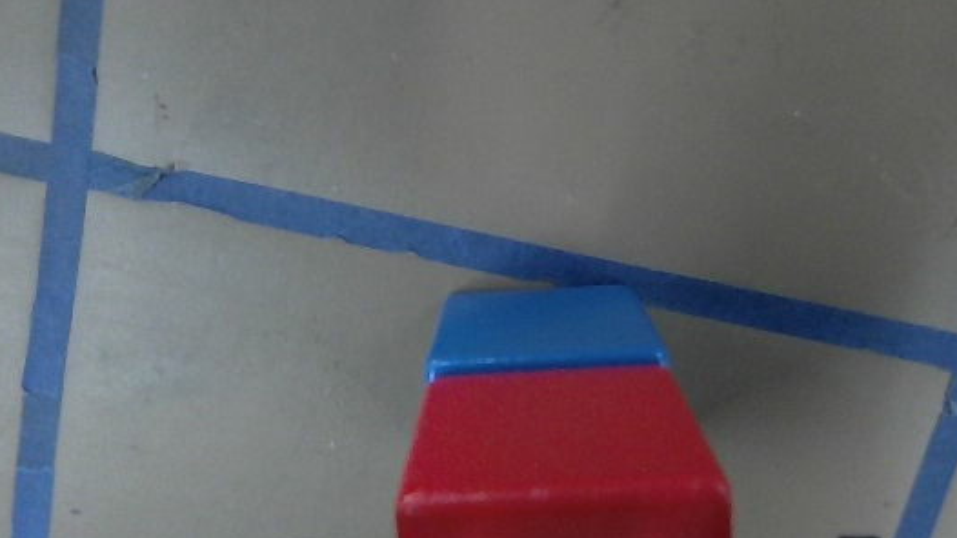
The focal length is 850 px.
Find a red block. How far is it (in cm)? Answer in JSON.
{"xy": [564, 509], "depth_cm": 12.7}
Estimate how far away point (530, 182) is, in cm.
20.9
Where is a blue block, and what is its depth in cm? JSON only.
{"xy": [575, 328], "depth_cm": 18.4}
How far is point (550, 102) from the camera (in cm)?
20.5
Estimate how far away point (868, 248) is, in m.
0.21
